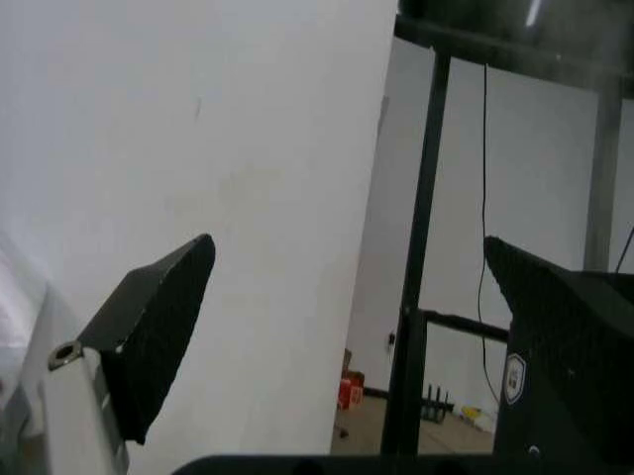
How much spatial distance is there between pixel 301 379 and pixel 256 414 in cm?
6.6

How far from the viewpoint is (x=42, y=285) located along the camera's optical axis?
326mm

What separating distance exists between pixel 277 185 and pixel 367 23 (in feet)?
0.759

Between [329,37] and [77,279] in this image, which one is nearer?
[77,279]

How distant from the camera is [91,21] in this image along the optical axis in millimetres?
360

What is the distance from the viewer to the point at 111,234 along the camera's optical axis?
0.360 m

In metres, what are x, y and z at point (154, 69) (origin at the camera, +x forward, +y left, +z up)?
(0.379, 0.191, 0.152)

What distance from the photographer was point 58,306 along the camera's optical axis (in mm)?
336

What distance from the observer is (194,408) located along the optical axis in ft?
1.253

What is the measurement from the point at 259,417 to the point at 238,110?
29.4 centimetres

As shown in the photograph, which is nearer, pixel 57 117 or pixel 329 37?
pixel 57 117

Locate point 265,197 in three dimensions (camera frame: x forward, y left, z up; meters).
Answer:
(0.419, 0.063, 0.042)

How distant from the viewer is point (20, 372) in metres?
0.295

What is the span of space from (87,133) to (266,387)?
30.6cm

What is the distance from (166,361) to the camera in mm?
89

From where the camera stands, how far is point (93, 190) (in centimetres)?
35.5

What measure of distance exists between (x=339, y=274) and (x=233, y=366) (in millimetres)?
166

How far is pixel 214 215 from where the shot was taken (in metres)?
0.397

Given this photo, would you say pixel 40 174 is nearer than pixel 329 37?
Yes

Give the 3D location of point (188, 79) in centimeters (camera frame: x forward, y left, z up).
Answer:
(39.2, 15.4, 14.8)

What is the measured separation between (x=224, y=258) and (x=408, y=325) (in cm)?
53.0
